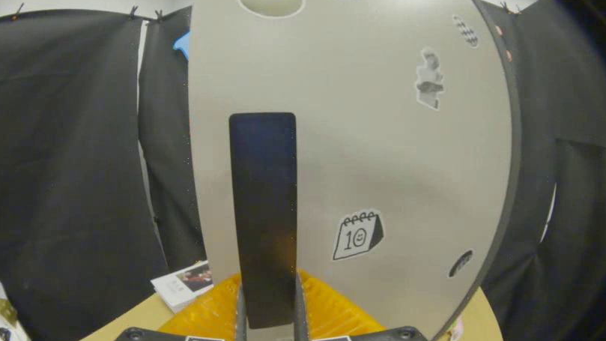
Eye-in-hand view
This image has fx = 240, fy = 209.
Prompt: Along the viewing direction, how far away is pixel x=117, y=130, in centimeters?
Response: Around 80.3 cm.

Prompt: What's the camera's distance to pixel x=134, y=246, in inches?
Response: Looks like 33.1 in.

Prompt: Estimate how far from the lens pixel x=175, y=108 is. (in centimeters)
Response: Pixel x=175, y=108 sits about 91.1 cm away.

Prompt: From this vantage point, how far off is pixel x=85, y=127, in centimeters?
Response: It's 67.9 cm away.

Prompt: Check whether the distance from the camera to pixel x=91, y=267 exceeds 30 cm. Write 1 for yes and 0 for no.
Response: 1

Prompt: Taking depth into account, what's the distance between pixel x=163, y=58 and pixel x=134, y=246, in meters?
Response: Roughly 1.048 m in a straight line.

